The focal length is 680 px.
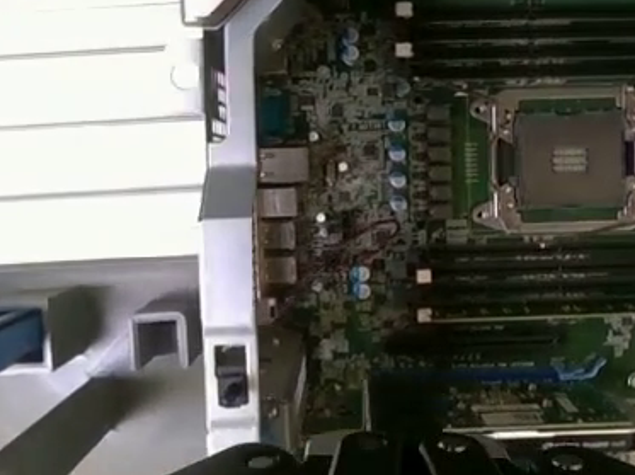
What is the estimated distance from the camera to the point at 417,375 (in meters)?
0.360

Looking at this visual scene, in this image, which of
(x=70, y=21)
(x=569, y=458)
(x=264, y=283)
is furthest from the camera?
(x=70, y=21)

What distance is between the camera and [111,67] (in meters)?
0.377

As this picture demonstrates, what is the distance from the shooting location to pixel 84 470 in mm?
392

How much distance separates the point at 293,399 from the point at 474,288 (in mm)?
124

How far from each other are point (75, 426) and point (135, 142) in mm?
153

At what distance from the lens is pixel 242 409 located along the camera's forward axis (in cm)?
21.5

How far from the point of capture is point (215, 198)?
0.705ft

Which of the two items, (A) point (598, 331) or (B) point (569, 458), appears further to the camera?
(A) point (598, 331)

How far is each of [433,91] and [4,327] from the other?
240mm

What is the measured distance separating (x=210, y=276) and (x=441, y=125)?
0.592 ft

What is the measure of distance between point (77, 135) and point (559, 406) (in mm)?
291

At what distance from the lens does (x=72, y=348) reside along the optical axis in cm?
37.2

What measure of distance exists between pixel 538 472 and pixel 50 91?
34.7 centimetres

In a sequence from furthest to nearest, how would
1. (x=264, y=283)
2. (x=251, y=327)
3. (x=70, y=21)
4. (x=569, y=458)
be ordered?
(x=70, y=21) > (x=264, y=283) > (x=251, y=327) > (x=569, y=458)

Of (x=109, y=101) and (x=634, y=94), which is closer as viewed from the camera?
(x=634, y=94)

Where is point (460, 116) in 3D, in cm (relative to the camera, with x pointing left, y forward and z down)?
(-7.5, 34.9, -6.4)

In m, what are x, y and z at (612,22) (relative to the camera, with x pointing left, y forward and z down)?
(-0.154, 0.340, -0.112)

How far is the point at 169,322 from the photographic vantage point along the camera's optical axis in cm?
36.0

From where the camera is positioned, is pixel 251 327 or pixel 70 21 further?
pixel 70 21

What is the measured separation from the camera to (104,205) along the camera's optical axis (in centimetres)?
38.4

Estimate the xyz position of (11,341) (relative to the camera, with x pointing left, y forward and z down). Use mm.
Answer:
(145, 326, 49)

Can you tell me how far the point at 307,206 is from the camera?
350mm
